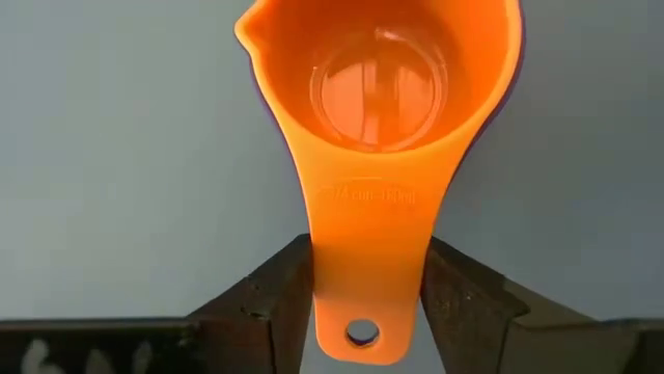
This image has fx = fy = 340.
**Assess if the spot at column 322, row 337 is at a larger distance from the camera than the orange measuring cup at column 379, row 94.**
Nope

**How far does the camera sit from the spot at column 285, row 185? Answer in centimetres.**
16.7 centimetres

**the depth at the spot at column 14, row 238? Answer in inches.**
7.8 inches

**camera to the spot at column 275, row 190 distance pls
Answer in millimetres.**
168 millimetres

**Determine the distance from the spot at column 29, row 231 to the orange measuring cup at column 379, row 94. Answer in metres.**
0.216 metres

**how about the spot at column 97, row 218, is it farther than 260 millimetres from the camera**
Nope

